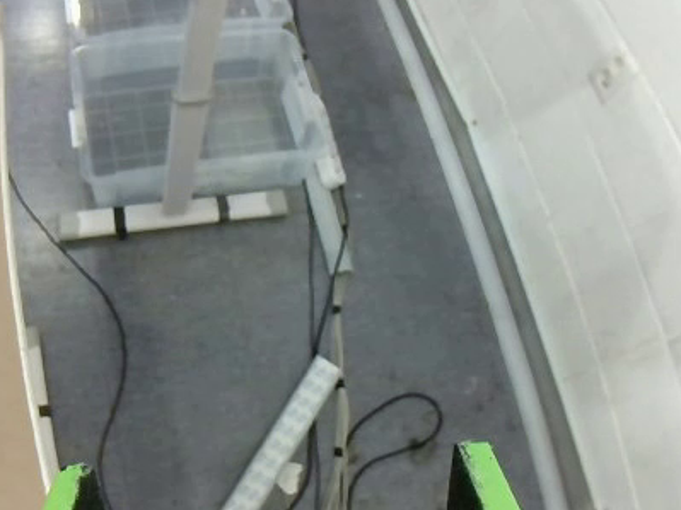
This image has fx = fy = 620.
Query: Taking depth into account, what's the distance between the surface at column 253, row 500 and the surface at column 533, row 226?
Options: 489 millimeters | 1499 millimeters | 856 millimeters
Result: 856 millimeters
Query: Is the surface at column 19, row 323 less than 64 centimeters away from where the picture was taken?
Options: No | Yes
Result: Yes
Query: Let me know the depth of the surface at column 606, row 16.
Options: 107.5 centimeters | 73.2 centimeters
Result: 107.5 centimeters
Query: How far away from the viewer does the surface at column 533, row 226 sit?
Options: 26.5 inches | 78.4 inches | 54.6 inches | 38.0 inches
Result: 54.6 inches
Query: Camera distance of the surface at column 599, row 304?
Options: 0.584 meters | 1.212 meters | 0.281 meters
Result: 1.212 meters
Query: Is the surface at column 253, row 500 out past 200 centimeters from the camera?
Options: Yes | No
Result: No
